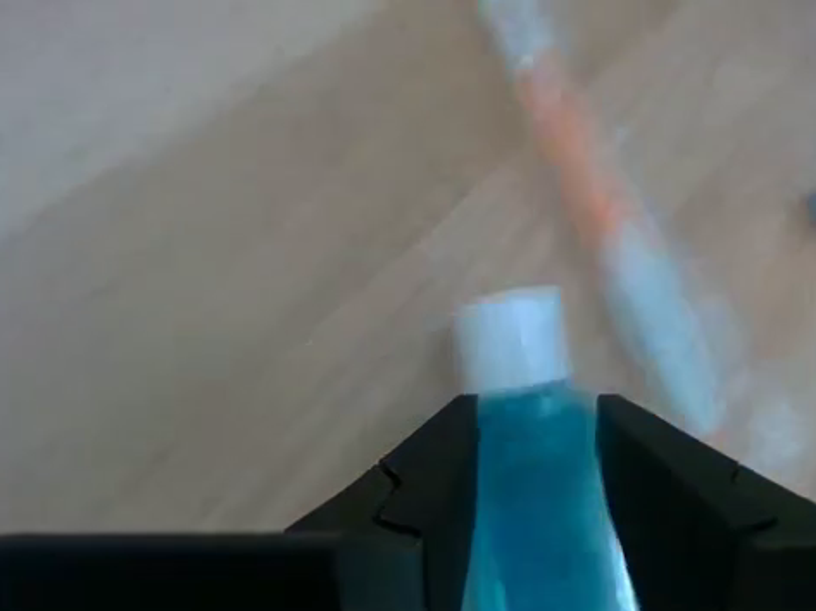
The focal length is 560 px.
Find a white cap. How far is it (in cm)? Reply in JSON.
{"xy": [509, 337], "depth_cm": 12.6}
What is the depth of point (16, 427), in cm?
9.0
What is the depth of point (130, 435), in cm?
9.6
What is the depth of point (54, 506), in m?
0.090
